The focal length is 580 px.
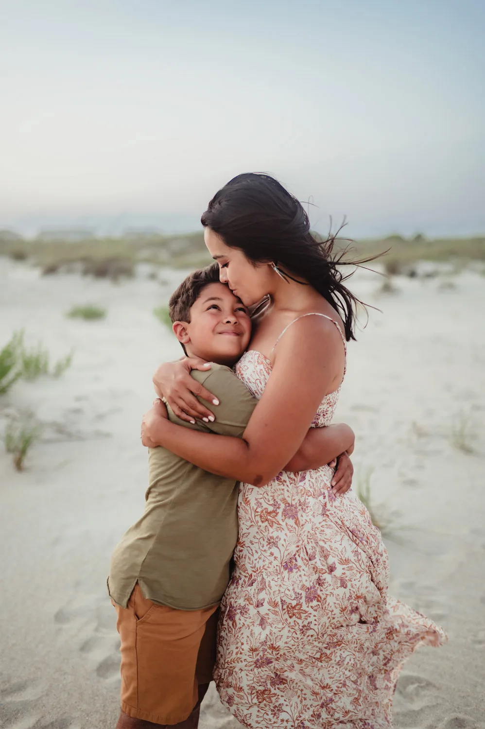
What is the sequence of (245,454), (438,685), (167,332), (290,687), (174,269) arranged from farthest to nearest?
(174,269) > (167,332) > (438,685) > (290,687) > (245,454)

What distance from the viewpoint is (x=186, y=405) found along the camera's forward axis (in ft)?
5.92

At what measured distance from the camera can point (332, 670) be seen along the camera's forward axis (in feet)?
6.59

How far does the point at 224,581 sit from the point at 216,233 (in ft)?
3.79

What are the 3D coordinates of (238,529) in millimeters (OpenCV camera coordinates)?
(-12, 546, 1934)

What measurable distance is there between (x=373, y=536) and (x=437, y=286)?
13892mm

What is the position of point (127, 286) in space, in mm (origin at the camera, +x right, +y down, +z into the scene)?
(-3052, -2071, 15516)

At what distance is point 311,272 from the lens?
79.0 inches

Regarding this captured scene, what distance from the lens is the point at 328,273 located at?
204 centimetres

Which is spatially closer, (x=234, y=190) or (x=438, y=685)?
(x=234, y=190)

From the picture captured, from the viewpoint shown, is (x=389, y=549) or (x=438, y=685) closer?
(x=438, y=685)

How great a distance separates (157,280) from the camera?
1644 centimetres

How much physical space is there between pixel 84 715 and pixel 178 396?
60.6 inches

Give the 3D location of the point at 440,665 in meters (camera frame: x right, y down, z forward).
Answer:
(0.93, 1.41, 2.74)

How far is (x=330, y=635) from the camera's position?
1.96 m

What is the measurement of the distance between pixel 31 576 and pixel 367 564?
215cm

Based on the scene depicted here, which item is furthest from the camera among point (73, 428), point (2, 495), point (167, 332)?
point (167, 332)

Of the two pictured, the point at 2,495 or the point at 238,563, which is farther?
the point at 2,495

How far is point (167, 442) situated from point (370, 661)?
1.12 meters

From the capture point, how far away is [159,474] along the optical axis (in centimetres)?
184

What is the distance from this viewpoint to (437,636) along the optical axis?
2.07 metres

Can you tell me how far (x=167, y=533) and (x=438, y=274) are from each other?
16955 mm

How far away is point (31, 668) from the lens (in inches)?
104
